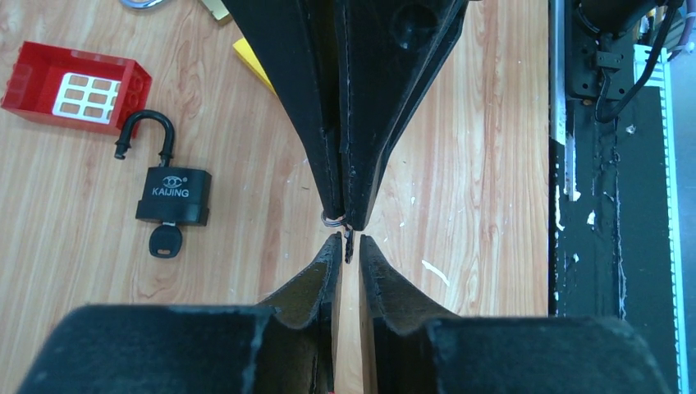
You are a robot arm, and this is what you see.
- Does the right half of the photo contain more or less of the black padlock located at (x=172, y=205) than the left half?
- less
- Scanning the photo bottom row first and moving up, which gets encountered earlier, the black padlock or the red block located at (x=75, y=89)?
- the black padlock
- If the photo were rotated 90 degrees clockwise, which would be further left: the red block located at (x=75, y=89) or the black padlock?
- the black padlock
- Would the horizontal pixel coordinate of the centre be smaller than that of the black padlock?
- no
